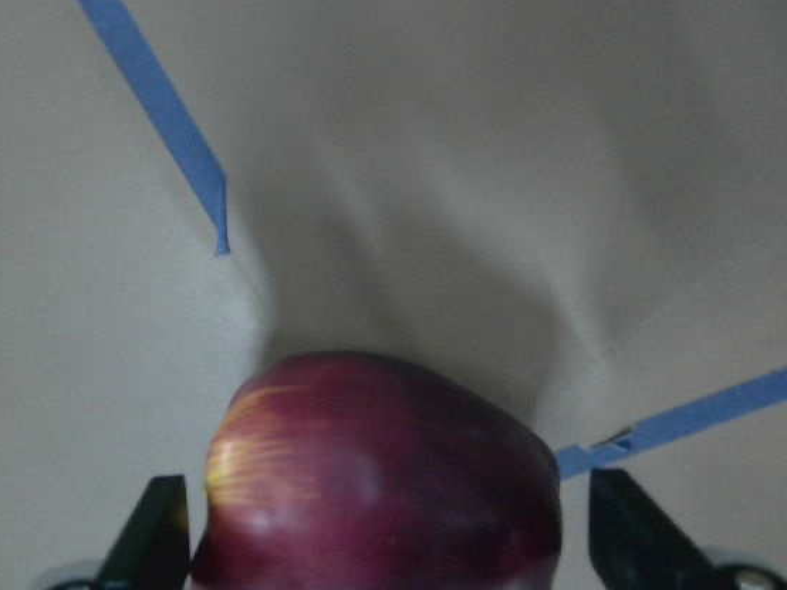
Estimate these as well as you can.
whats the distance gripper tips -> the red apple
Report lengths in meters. 0.031 m
